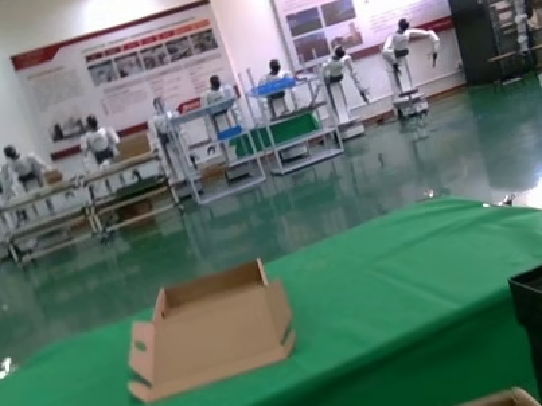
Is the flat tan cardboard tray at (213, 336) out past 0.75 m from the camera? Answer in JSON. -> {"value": true}
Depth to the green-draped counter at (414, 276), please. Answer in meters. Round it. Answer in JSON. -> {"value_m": 1.0}
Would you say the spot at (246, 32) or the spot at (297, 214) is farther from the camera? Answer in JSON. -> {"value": "spot at (246, 32)"}
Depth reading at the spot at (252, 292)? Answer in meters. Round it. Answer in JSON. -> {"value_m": 1.0}
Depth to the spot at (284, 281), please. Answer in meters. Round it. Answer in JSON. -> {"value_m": 1.2}
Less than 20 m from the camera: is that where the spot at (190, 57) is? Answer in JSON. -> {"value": true}
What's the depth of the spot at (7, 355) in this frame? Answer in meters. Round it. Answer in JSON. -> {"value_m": 3.7}
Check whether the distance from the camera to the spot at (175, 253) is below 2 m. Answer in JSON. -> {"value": false}
